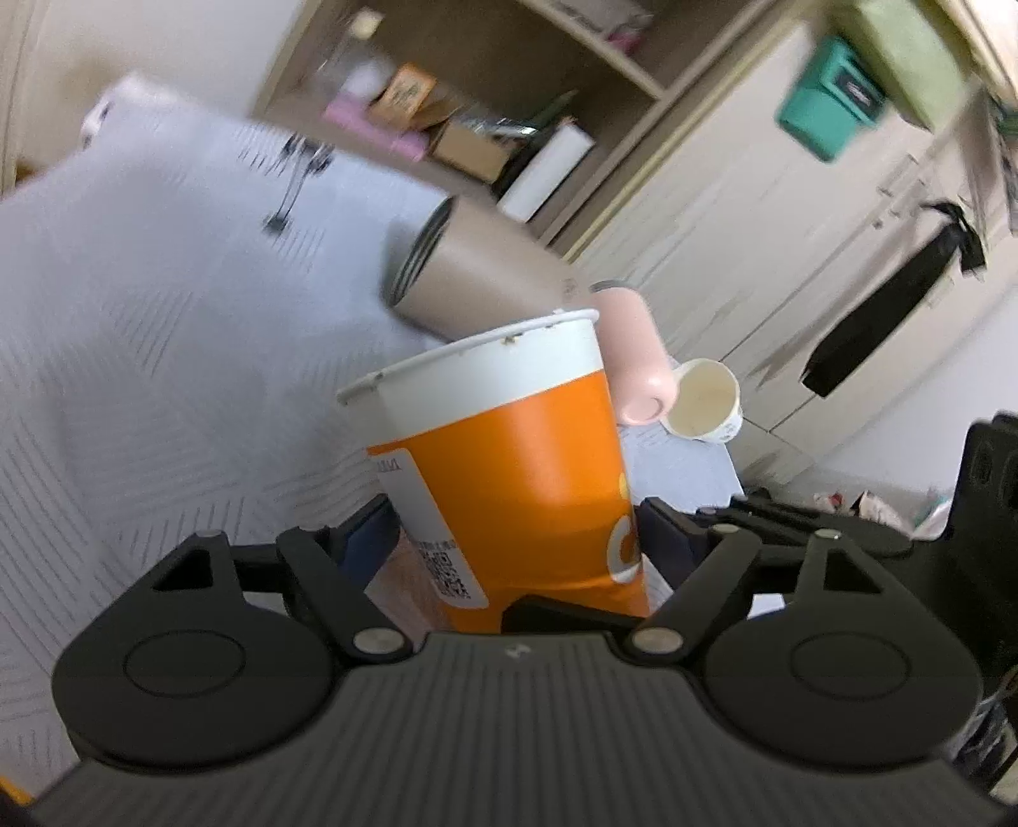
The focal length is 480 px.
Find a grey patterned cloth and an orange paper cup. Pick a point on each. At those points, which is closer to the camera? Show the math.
Grey patterned cloth: at (178, 348), depth ≈ 16.4 cm
Orange paper cup: at (493, 437), depth ≈ 11.8 cm
Depths: 11.8 < 16.4
Closer to the camera: orange paper cup
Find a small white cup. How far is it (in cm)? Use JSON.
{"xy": [708, 409], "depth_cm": 38.0}
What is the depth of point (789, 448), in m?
1.210
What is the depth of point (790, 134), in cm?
53.5
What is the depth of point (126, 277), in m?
0.160
